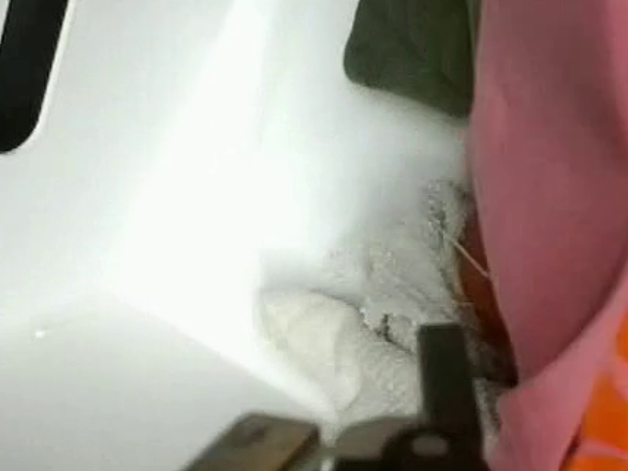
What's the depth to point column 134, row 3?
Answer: Depth: 44.4 cm.
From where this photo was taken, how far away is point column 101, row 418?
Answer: About 44.3 cm from the camera.
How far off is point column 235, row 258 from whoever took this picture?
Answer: 49.7 cm, roughly.
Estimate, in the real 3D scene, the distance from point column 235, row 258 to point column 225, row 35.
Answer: roughly 10.0 cm
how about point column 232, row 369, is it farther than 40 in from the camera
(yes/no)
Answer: no
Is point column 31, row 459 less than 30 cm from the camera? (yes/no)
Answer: no
